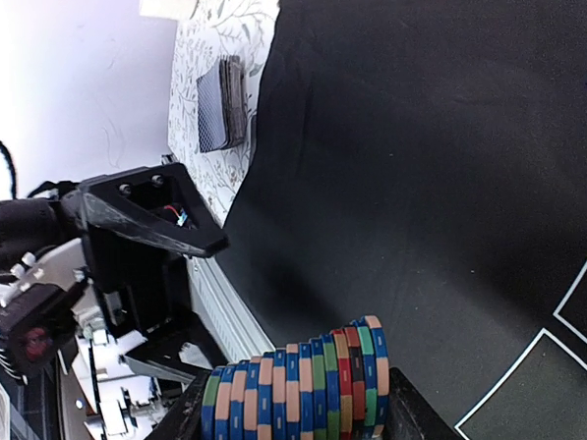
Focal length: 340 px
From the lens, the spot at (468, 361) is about 12.5 cm away.
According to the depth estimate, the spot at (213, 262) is 44.1 cm from the camera.
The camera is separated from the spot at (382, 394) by 7.6 cm.
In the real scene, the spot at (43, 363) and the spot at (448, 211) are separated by 21.8 cm, point to point.
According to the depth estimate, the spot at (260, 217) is 28.6 cm from the camera.
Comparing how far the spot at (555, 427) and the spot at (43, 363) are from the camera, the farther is the spot at (43, 363).
